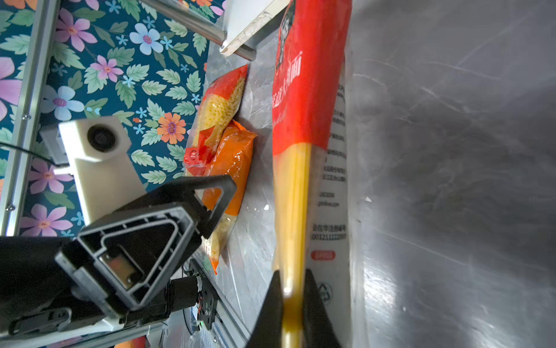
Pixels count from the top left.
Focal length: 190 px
What's the as-the-crow-flies distance from the surface at (x=221, y=159) to the surface at (x=426, y=220)?
=> Somewhere around 31.5 cm.
Camera-to-surface at (x=426, y=220) range?
=> 15.4 cm from the camera.
What is the range offset of the surface at (x=221, y=159) behind the surface at (x=431, y=112)?
=> Looks like 19.9 cm.
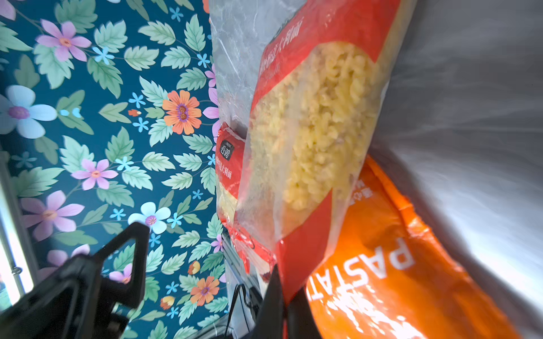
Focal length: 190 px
What's the as-the-crow-flies distance from the surface at (x=263, y=48) to the surface at (x=79, y=29)?
=> Somewhere around 40.1 cm.
Camera-to-surface at (x=263, y=48) range?
=> 26.9 cm from the camera.
What is the range offset of the surface at (x=154, y=195) behind the surface at (x=368, y=299)?
=> Looks like 37.6 cm.
